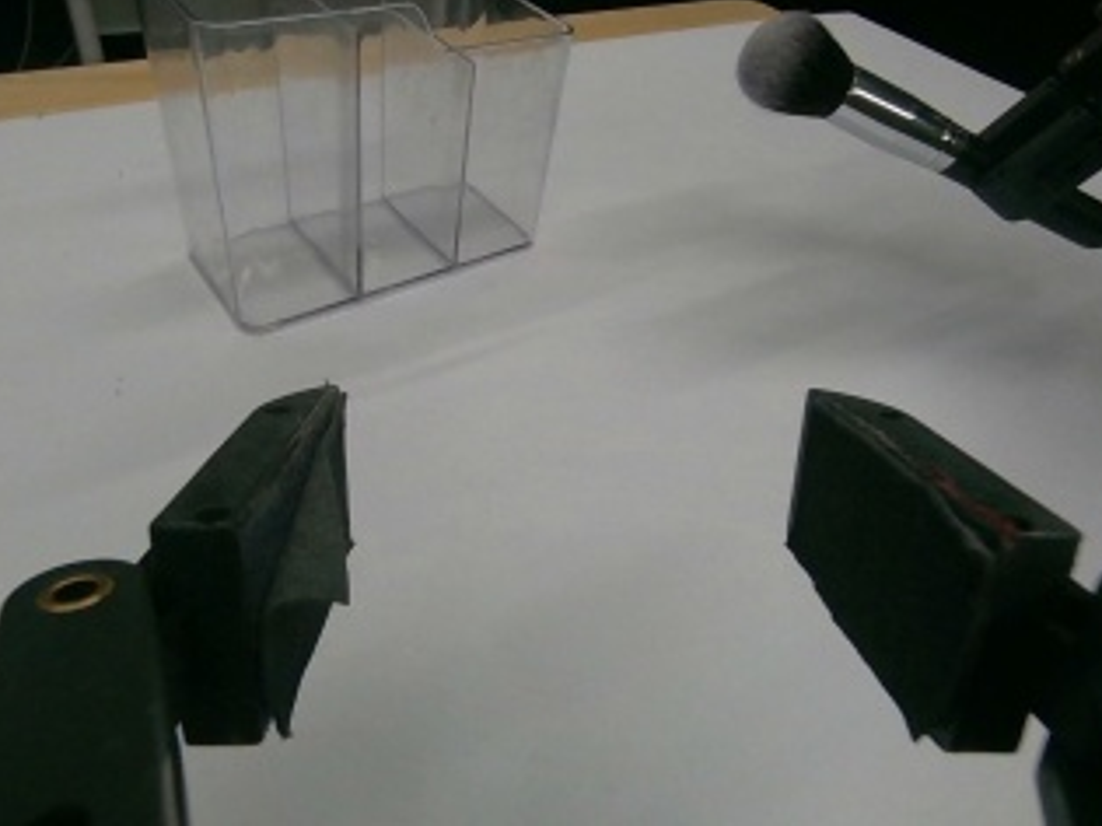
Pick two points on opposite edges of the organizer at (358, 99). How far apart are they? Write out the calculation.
Actual span ≈ 13.0 cm
Opposite edges: (173, 157), (547, 157)
Apparent span = 547 - 173 = 374 px
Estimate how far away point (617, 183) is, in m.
0.36
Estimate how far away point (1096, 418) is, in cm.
28.5
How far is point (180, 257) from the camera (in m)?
0.28
